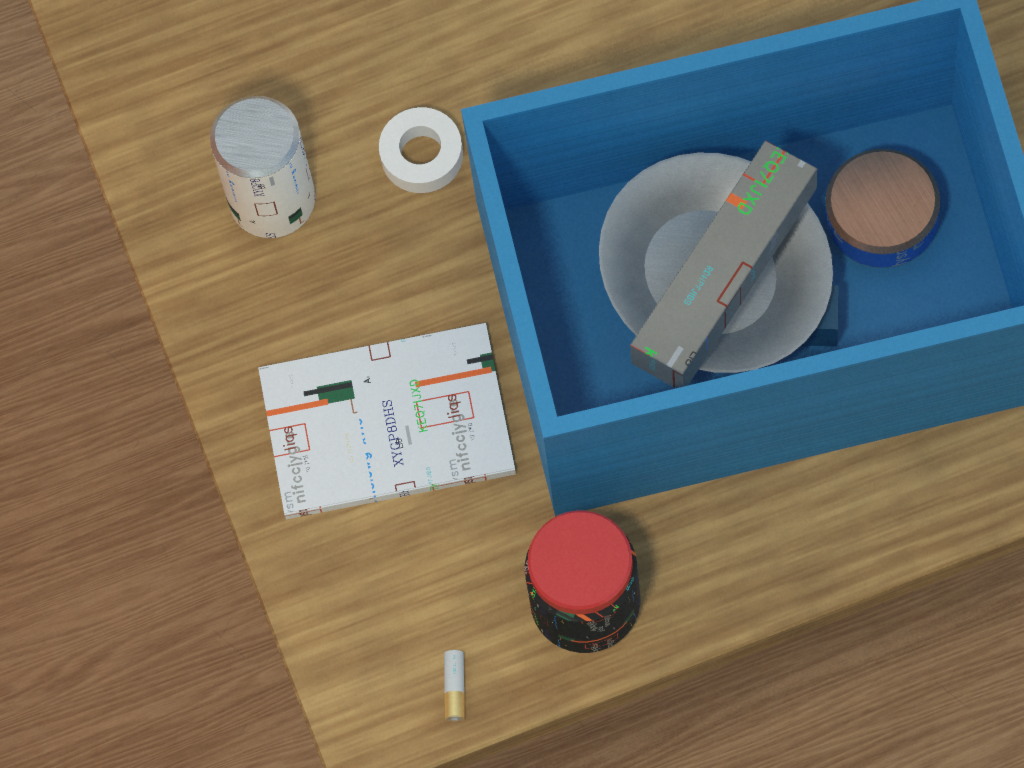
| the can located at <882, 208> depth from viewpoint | 10 feet |
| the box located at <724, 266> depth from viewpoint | 10 feet |
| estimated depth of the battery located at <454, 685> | 10 feet |
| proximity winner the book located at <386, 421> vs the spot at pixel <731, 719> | The book located at <386, 421> |
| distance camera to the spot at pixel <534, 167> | 10 feet |
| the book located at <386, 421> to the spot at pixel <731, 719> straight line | 2 feet |
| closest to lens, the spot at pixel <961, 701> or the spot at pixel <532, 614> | The spot at pixel <532, 614> |
